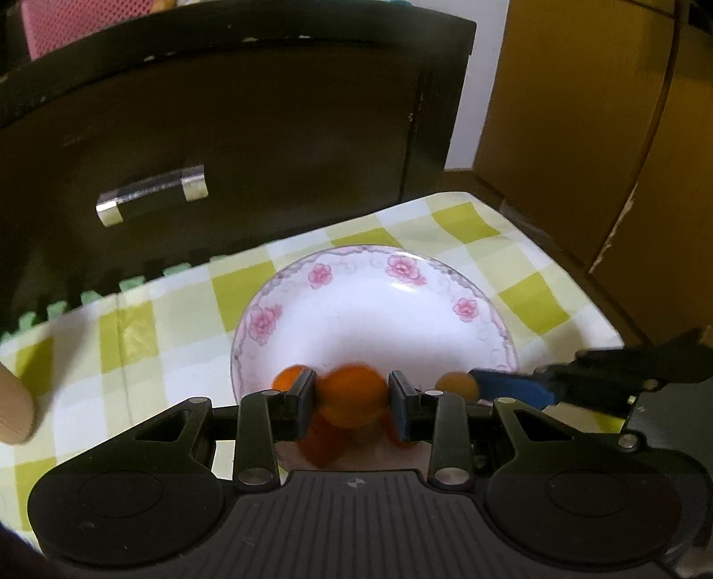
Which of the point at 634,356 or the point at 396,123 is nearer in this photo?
the point at 634,356

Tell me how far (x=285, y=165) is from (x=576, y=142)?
2.049ft

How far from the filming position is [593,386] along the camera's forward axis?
12.3 cm

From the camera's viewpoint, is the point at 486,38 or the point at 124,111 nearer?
the point at 124,111

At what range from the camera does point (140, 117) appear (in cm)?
16.8

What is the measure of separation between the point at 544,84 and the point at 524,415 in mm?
778

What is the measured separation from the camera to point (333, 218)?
0.312 m

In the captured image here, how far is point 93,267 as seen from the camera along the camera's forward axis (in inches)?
8.90

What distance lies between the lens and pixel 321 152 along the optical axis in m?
0.254

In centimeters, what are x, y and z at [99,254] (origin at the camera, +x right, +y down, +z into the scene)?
(-21.9, -4.1, 22.1)

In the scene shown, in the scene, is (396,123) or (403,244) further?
(403,244)

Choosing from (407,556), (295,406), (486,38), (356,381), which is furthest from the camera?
(486,38)

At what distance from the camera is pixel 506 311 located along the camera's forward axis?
26.6cm

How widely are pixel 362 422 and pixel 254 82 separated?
224mm

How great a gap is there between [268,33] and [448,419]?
24.0 centimetres

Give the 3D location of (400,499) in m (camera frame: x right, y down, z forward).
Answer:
(0.009, 0.038, 0.055)

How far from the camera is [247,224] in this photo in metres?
0.275

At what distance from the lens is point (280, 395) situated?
108 mm

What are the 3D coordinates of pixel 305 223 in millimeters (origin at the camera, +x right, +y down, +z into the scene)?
(-47, -73, 302)

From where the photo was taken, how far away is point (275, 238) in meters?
0.300

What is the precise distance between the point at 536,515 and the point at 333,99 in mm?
268

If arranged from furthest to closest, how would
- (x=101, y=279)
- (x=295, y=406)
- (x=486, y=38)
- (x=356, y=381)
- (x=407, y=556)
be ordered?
(x=486, y=38)
(x=101, y=279)
(x=356, y=381)
(x=295, y=406)
(x=407, y=556)

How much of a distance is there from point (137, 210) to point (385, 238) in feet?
0.705
